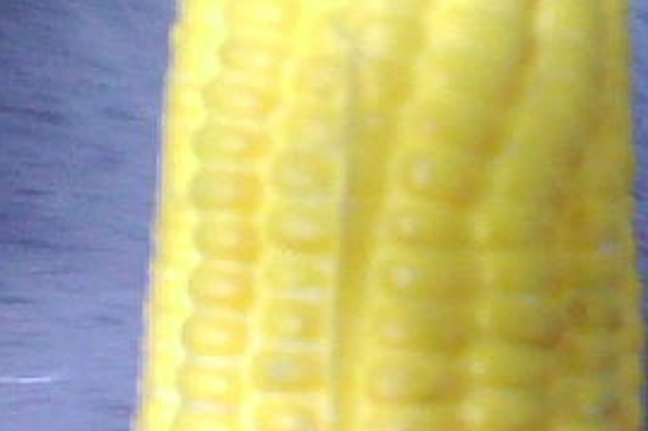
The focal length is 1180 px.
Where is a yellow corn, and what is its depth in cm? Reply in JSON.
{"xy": [393, 398], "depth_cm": 8.8}
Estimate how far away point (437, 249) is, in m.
0.089
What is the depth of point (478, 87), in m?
0.091
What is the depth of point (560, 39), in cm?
9.3
